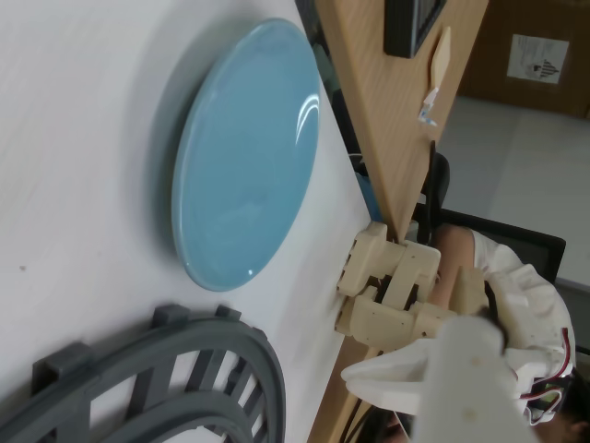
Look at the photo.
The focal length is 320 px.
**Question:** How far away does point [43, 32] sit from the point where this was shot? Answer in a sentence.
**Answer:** Seen from the camera, point [43, 32] lies at a depth of 9.2 cm.

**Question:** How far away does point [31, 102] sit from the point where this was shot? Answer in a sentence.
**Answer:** Seen from the camera, point [31, 102] lies at a depth of 9.5 cm.

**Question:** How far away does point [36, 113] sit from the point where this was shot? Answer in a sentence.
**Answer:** Seen from the camera, point [36, 113] lies at a depth of 9.7 cm.

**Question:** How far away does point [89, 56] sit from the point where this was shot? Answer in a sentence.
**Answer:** Seen from the camera, point [89, 56] lies at a depth of 10.5 cm.

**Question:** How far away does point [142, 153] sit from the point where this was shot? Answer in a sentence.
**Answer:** Seen from the camera, point [142, 153] lies at a depth of 13.0 cm.

